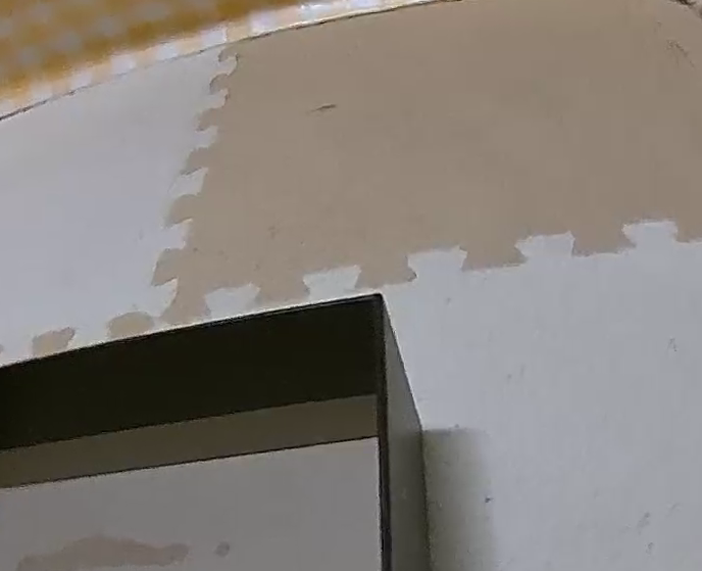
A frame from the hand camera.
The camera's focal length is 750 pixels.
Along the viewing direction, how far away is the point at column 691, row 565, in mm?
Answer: I'd estimate 208 mm.
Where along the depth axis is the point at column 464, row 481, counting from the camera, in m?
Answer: Depth: 0.250 m.
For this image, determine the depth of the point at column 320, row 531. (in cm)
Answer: 24.0 cm from the camera.
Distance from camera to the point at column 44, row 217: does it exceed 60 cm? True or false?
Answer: false
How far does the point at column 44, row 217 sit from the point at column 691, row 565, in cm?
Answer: Around 41.2 cm, point to point.
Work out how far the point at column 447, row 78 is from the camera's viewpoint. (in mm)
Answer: I'd estimate 448 mm.
